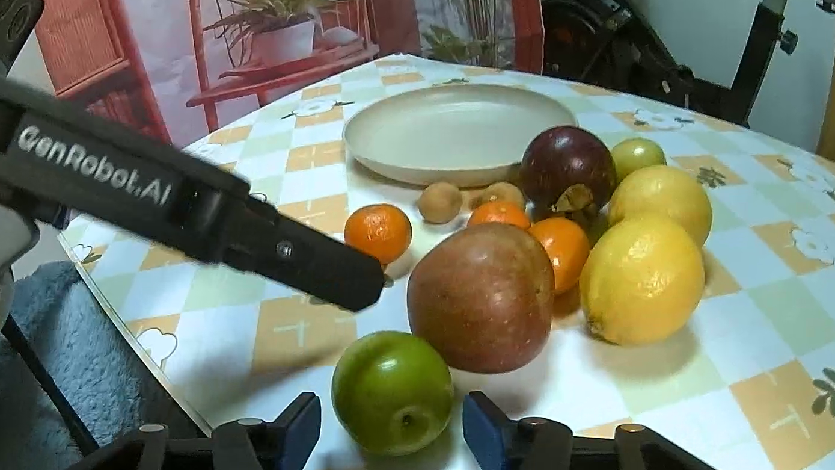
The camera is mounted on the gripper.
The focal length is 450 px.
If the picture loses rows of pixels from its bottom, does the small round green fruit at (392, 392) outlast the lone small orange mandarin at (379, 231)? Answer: no
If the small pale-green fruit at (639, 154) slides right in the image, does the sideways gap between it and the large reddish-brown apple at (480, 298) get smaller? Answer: no
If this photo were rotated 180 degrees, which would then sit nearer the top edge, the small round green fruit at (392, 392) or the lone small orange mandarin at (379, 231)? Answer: the small round green fruit
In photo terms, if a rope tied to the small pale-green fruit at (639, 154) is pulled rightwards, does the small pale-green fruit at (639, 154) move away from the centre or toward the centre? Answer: away from the centre
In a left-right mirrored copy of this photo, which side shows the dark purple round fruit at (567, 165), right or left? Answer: left
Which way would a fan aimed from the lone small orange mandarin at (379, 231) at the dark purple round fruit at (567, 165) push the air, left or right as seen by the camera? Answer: right
